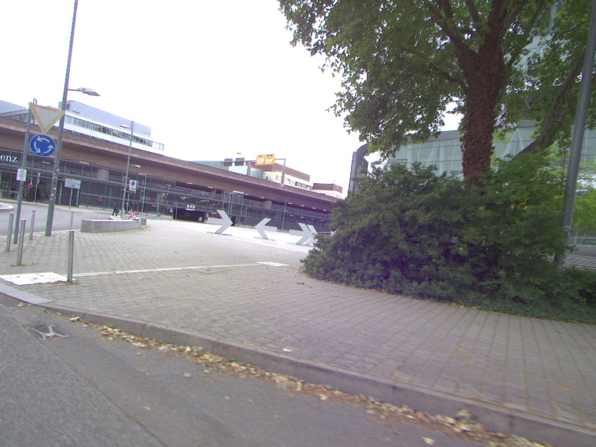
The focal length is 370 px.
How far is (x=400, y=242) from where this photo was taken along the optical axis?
31.6 ft

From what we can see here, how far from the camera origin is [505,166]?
10789mm

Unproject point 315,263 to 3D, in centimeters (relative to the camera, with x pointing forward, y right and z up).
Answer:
(1127, 54, -118)

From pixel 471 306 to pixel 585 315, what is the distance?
2902mm

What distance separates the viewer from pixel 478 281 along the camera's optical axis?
366 inches

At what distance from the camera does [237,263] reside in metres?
11.9

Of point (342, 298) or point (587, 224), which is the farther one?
point (587, 224)

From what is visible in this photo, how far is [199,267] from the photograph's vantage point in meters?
9.94

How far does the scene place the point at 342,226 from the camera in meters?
11.1

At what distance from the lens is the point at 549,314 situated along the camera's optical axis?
324 inches

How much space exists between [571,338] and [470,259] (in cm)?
357

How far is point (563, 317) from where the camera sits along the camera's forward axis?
8.13 meters

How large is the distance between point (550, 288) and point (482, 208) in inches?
107

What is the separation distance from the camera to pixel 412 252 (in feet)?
33.2

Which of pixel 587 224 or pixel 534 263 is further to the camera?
pixel 587 224

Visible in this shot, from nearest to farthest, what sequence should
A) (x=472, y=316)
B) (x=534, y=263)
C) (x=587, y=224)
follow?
(x=472, y=316)
(x=534, y=263)
(x=587, y=224)

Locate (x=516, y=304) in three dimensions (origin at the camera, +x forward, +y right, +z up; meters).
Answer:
(8.58, 5.24, -1.86)

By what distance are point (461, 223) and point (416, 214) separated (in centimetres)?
141

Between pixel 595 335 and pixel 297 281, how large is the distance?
241 inches

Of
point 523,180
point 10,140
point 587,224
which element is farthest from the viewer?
point 10,140

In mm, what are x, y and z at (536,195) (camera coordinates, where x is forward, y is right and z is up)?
(10184, 6775, 759)

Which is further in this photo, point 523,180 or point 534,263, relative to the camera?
point 523,180

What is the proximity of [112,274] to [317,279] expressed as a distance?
503 centimetres
